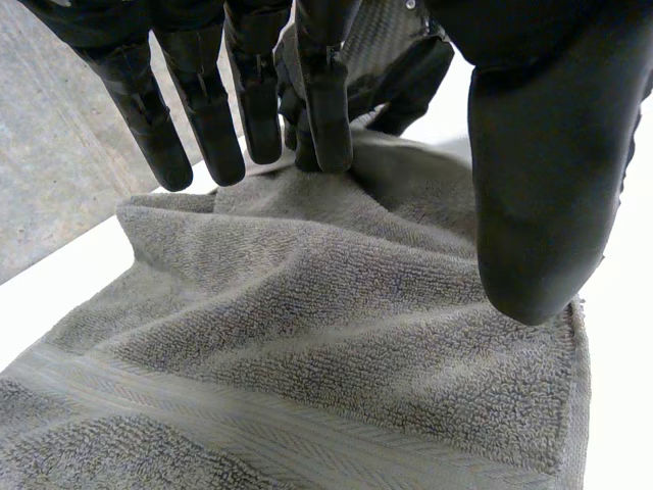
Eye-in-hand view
Question: Where along the depth axis is point x=19, y=67, counting from the camera (cm)?
Answer: 55.9

Question: I need to know if point x=105, y=232 is closer than 30 cm to the camera.
Answer: No

Question: Tell which is farther away: point x=13, y=217 or point x=109, y=213.
Answer: point x=109, y=213

Question: Check: point x=56, y=149 nearer than 24 cm to camera?
Answer: No

Question: What's the range from the camera to point x=50, y=168 (cm)?
Answer: 59.8

Question: how far away is point x=70, y=88 from the camera in this shot
I need it in cm.
Answer: 60.4

